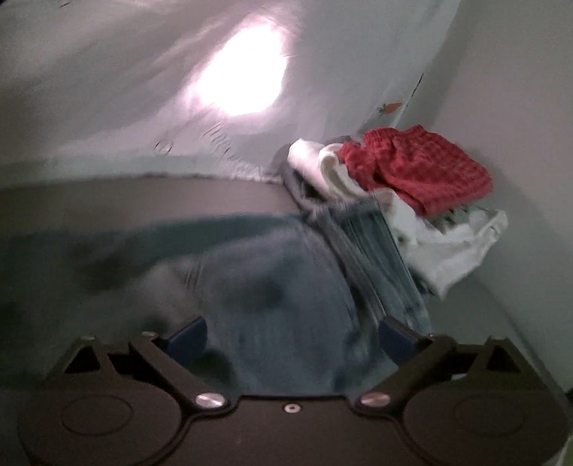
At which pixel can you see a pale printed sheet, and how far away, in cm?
(138, 81), 29.9 cm

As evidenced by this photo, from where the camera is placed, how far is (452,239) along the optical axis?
1.149 feet

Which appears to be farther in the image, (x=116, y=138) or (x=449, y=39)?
(x=449, y=39)

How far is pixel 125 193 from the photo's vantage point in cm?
34.0

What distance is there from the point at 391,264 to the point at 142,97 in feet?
1.226

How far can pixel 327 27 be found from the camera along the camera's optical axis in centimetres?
36.5

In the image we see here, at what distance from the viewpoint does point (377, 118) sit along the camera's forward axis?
535 millimetres

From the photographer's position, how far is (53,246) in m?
0.230

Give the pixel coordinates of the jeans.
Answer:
(259, 290)

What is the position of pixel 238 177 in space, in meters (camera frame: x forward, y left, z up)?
(0.474, 0.082, 0.094)

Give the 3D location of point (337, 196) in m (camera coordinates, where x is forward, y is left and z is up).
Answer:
(0.357, -0.064, 0.047)

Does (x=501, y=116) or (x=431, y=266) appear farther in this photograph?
(x=501, y=116)

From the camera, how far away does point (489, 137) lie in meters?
0.434

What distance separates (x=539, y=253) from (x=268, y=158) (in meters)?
0.534

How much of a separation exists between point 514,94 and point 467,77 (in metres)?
0.111

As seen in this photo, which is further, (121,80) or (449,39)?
(449,39)

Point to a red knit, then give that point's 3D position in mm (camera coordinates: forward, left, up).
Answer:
(418, 172), at (350, -177, 84)

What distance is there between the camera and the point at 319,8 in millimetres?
336

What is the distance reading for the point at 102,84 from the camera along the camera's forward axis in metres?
0.272

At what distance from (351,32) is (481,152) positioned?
33.6 cm
